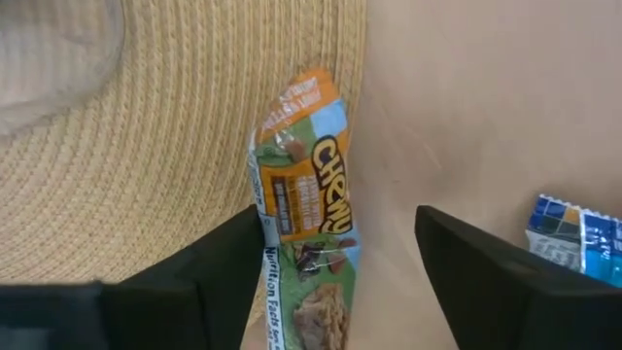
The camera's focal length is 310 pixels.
The orange bar at x=310, y=210 is located 1.0 in from the end effector's fingertips.
